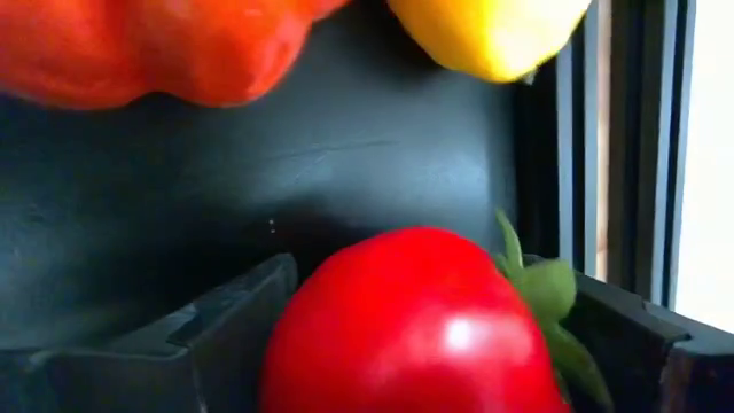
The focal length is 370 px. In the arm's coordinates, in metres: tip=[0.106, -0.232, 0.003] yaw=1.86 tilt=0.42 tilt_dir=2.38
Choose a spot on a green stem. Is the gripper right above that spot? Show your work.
Green stem: at (548, 291)
Spot straight below the gripper: (409, 270)
Gap right in the picture ≈ 0.016 m
Gap up in the picture ≈ 0.004 m
Picture right, in the arm's axes = (cos(yaw), sin(yaw)) = (cos(1.86), sin(1.86)) = (-0.285, 0.958)
Picture up, in the arm's axes = (-sin(yaw), cos(yaw)) = (-0.958, -0.285)
Move = gap right × picture right + gap up × picture up = 0.016 × (-0.285, 0.958) + 0.004 × (-0.958, -0.285) = (-0.008, 0.014) m
Goal = tip + move = (0.106, -0.232) + (-0.008, 0.014) = (0.098, -0.218) m
Length of the move = √((-0.008)² + 0.014²) = 0.016 m
Lined up (within 0.02 m)? 0.016 < 0.02, so yes
